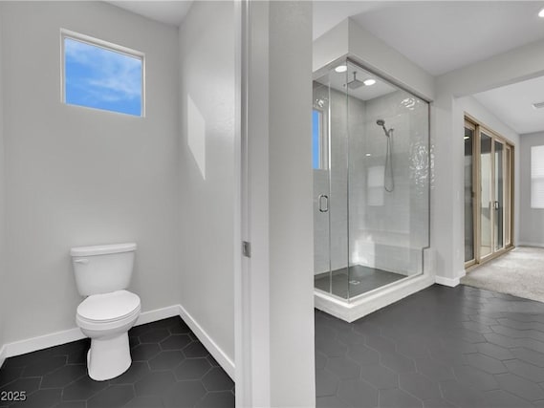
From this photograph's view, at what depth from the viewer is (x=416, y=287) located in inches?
121

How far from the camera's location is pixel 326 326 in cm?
228

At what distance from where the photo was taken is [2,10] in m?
1.84

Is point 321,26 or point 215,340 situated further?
point 321,26

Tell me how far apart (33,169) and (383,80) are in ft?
10.9

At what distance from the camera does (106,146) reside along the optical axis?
221 cm

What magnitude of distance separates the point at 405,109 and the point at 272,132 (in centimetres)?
293

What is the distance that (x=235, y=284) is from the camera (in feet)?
3.65

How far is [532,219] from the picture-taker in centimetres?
602

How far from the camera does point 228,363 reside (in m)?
1.65

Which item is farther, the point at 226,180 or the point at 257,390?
the point at 226,180

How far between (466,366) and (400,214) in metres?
2.05

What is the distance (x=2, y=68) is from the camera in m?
1.84

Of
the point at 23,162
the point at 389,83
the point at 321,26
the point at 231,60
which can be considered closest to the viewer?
the point at 231,60

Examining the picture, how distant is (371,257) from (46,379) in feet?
10.5

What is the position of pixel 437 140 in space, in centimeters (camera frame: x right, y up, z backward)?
(210, 80, -333)

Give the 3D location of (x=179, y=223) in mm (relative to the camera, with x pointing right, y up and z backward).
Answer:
(-858, -178, -2505)

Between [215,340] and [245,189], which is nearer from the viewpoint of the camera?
[245,189]

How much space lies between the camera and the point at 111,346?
168 centimetres

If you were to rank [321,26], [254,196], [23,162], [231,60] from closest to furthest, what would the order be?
[254,196], [231,60], [23,162], [321,26]

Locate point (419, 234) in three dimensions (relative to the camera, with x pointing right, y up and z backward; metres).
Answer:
(1.93, -0.40, -3.44)

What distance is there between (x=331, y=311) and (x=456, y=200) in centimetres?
218

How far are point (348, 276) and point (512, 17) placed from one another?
276 cm
